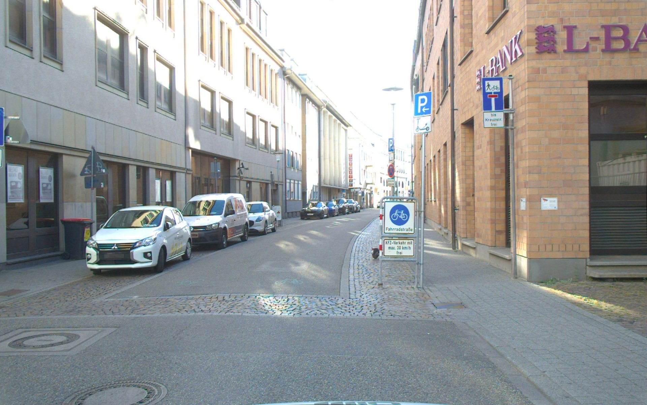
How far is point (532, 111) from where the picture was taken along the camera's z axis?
33.3 feet

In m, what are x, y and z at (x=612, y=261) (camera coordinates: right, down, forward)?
(5.22, 1.10, 10.02)

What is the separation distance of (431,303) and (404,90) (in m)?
9.64

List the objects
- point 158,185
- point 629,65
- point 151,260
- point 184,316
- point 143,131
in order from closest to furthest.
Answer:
point 184,316 < point 629,65 < point 151,260 < point 143,131 < point 158,185

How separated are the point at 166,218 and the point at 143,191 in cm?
779

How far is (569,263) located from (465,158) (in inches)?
241

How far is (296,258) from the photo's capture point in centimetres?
1451

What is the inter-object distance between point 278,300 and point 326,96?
200ft

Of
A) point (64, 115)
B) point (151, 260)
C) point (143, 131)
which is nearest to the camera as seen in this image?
point (151, 260)

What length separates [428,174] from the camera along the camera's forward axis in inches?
1323

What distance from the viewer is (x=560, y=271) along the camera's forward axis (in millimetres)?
10115

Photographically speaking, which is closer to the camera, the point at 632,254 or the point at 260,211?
the point at 632,254

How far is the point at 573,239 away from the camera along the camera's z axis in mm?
10102

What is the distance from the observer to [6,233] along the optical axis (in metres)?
12.4

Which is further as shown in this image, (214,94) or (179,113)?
(214,94)

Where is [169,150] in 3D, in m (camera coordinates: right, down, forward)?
(-6.72, -1.95, 22.92)

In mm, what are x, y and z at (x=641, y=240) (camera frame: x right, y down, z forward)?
(6002, 747, 10462)

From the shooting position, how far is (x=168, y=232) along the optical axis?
13.1m

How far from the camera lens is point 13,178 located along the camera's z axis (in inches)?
506

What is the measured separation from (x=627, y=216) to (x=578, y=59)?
9.90ft

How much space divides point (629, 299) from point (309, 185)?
1894 inches

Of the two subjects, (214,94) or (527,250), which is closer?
(527,250)

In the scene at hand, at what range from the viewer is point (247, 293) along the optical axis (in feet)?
30.1
